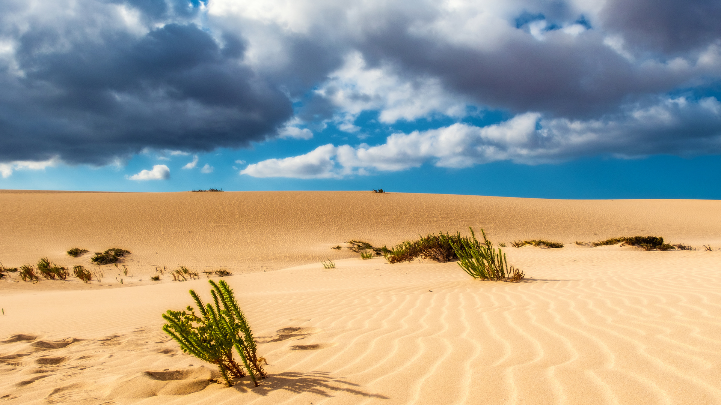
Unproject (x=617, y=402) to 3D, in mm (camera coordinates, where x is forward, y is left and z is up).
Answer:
(1813, -1209, -944)

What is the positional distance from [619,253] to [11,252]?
22305mm

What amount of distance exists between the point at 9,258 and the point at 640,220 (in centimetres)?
3417

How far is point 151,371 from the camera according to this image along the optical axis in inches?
105

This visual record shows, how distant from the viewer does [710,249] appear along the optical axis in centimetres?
1177

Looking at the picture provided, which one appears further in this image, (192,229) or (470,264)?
(192,229)

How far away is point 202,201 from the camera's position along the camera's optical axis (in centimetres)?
2809

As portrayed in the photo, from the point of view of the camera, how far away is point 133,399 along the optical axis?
2230mm

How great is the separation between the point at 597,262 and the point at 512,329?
8.42m

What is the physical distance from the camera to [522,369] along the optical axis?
7.43 ft

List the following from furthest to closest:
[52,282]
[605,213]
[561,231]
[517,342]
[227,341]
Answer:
1. [605,213]
2. [561,231]
3. [52,282]
4. [517,342]
5. [227,341]

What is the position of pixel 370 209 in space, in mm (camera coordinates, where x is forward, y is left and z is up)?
(27703, -716, -473)

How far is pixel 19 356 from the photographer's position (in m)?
3.20

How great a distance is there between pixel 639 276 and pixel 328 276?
259 inches

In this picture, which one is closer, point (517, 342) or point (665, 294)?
point (517, 342)

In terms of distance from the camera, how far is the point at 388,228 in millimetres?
23438

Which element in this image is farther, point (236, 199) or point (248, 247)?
point (236, 199)

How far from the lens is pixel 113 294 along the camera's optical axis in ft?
25.6

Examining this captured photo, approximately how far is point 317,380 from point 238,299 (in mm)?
4637

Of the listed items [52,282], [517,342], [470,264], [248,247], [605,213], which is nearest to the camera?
[517,342]

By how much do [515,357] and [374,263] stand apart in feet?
33.6

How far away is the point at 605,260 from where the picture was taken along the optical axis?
1049cm

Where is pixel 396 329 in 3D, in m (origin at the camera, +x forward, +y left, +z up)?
(3.50, -0.33, -1.16)
